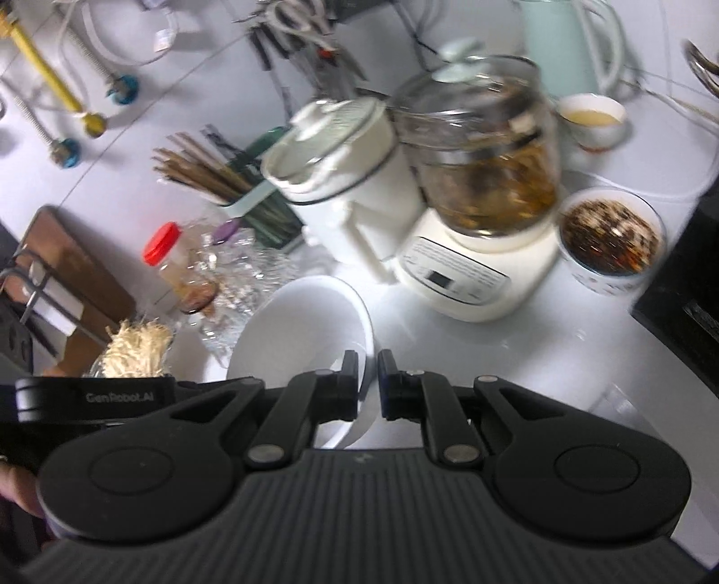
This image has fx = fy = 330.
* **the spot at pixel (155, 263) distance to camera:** 50 cm
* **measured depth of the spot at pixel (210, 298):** 36 cm
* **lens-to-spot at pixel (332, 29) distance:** 39 cm
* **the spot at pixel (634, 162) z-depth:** 35 cm
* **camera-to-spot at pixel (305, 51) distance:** 41 cm
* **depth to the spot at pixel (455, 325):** 35 cm
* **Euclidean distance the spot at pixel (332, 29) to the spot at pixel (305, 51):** 5 cm
